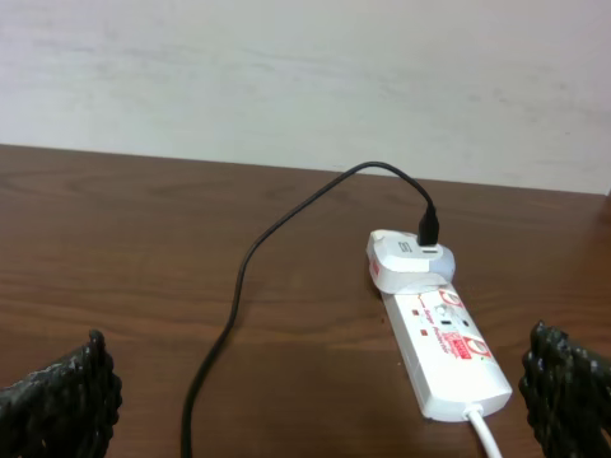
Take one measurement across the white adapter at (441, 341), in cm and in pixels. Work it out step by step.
Physical span ≈ 6.2 cm
Opposite edges: (403, 358), (475, 326)
Span in pixels = √((475 − 403)² + (358 − 326)²) = 79 px
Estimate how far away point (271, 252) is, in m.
0.422
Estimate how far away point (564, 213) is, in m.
0.586
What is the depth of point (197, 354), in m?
0.301
